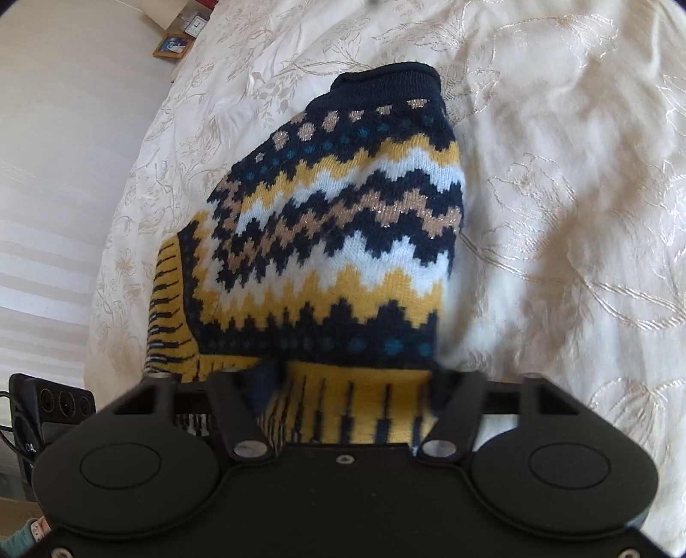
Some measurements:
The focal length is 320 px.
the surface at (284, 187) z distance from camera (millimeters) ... 165
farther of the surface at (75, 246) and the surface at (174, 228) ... surface at (75, 246)
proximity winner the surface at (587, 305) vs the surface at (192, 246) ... surface at (587, 305)
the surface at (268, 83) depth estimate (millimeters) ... 233
